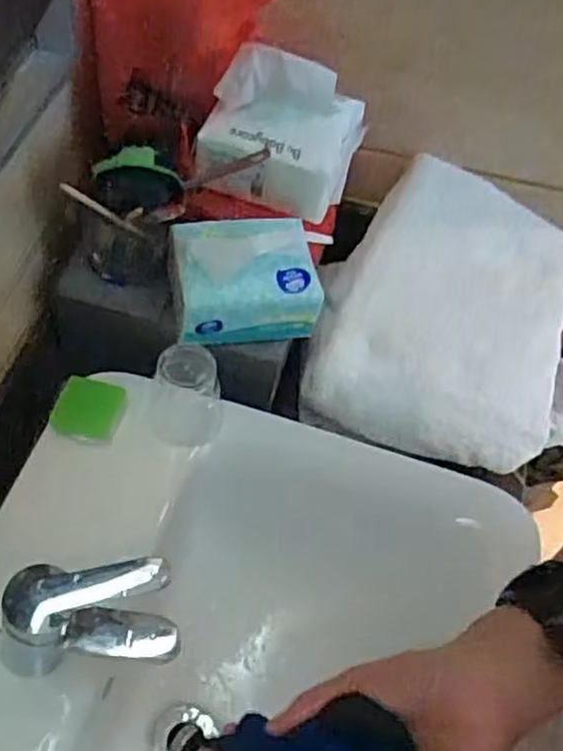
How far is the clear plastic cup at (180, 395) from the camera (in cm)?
63.8
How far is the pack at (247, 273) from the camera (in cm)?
66.1
